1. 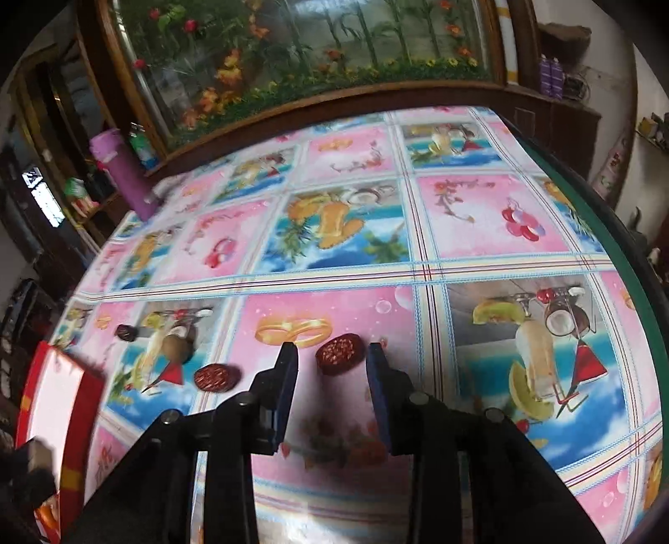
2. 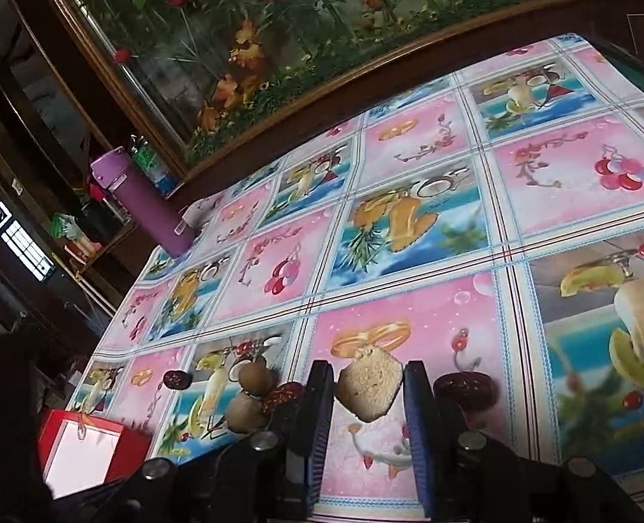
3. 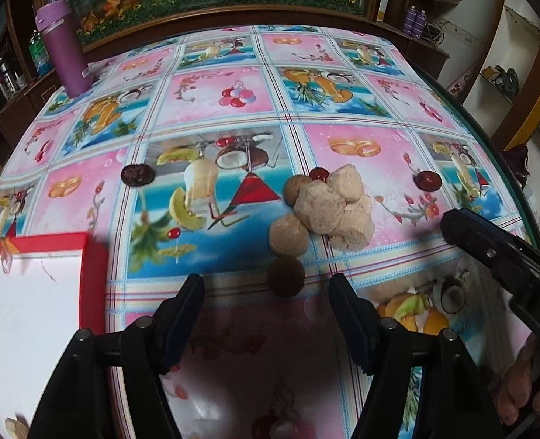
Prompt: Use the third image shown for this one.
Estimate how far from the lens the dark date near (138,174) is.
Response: About 14.8cm.

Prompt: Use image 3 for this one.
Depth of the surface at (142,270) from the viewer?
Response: About 12.7cm.

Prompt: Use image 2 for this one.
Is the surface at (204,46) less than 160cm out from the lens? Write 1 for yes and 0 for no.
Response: 1

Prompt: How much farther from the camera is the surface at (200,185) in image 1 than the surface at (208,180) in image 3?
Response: 25.8cm.

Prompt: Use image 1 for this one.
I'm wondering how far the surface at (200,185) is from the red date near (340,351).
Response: About 43.9cm.

